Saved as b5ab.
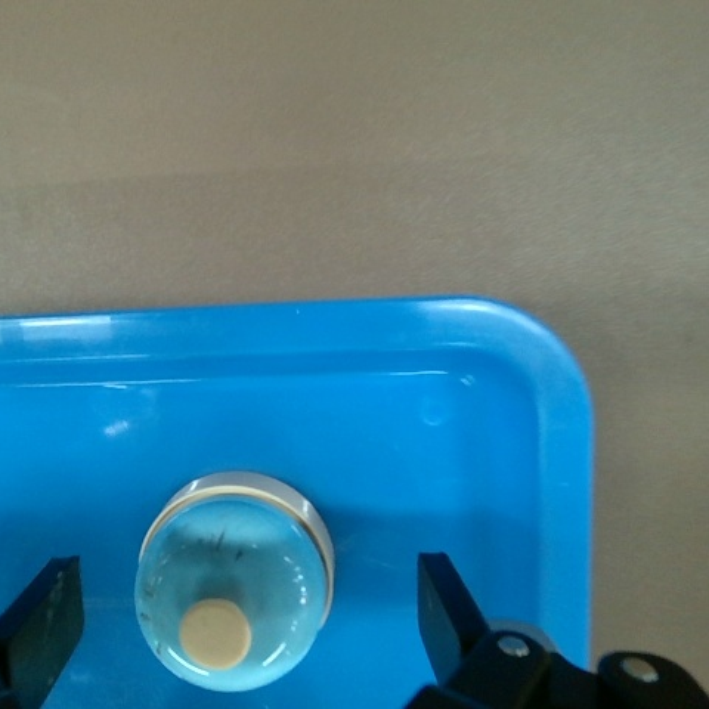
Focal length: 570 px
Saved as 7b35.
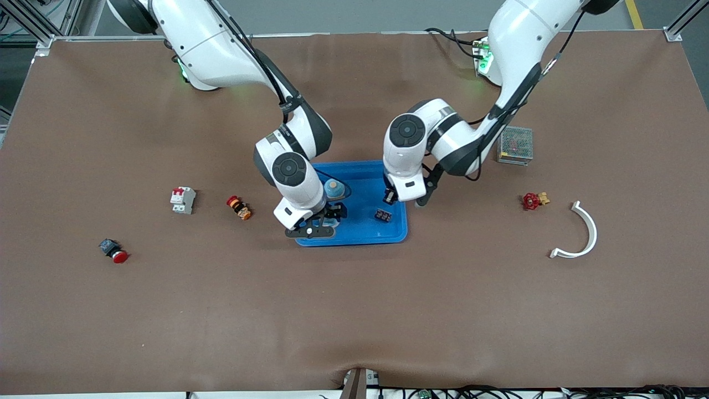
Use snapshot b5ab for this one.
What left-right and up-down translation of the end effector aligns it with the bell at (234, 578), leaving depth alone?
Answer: left 4 mm, then down 2 mm
